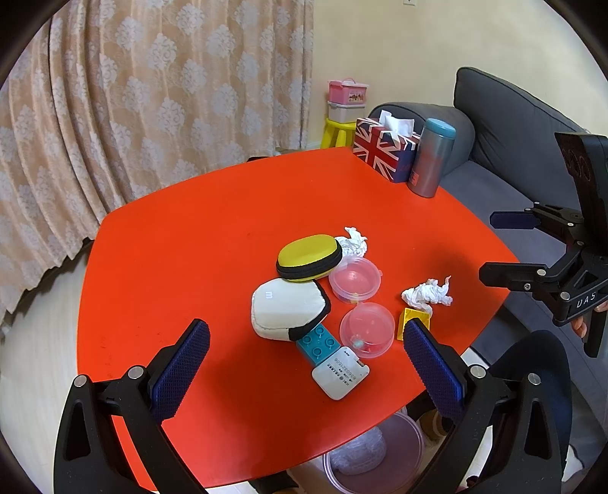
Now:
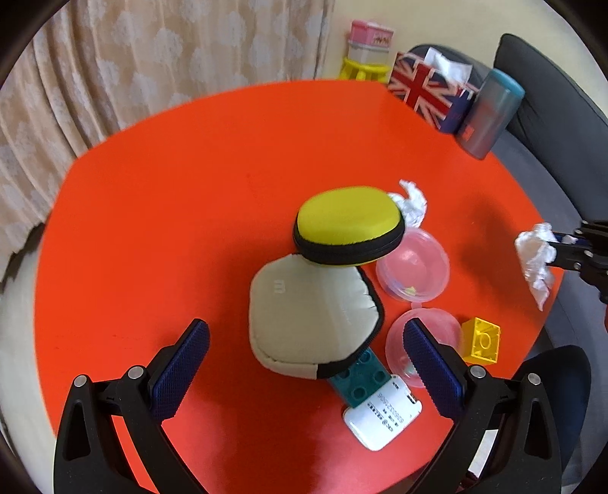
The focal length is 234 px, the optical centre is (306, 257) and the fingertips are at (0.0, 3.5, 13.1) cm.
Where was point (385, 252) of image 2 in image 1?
[327, 268]
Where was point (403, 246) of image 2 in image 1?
[349, 269]
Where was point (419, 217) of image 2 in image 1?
[359, 249]
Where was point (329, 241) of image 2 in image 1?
[292, 264]
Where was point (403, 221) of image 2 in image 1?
[341, 250]
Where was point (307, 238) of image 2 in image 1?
[281, 265]
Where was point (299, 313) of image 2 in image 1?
[280, 306]
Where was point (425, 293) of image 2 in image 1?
[364, 295]
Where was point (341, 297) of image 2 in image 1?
[304, 297]
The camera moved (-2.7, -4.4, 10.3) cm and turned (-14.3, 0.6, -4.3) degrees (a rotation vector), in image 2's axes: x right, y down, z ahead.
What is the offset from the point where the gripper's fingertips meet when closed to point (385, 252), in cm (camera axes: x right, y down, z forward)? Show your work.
Match in image 1: (327, 268)
Lens distortion: small
Corrected for the turn = (327, 268) rotated by (14.3, -0.6, 4.3) degrees = (326, 211)
Parallax in x = 326 - 385 = -59 px
Pixels from centre = 326 - 306 = 20 px
Depth = (focal length × move right - pixels from centre × move ahead) / parallax = (234 × (-2.7) - 20 × 10.3) / (-59) = (-631.8 - 206) / (-59) = -837.8 / (-59) = 14.2 cm
Right of the camera ≈ 5.0 cm
Down from the camera ≈ -0.3 cm
From the fingertips = (right, down, depth) - fingertips = (5.0, -0.3, 14.2) - (0.0, 3.5, 13.1) = (5.0, -3.8, 1.1) cm
Between the fingers? no
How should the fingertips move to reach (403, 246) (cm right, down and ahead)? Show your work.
Match in image 1: (349, 269)
Lens distortion: too large to triangulate
Depth by eye ≈ 17.4 cm
Right of the camera ≈ 7.7 cm
Down from the camera ≈ -0.9 cm
From the fingertips = (right, down, depth) - fingertips = (7.7, -0.9, 17.4) - (0.0, 3.5, 13.1) = (7.7, -4.4, 4.3) cm
Between the fingers? no
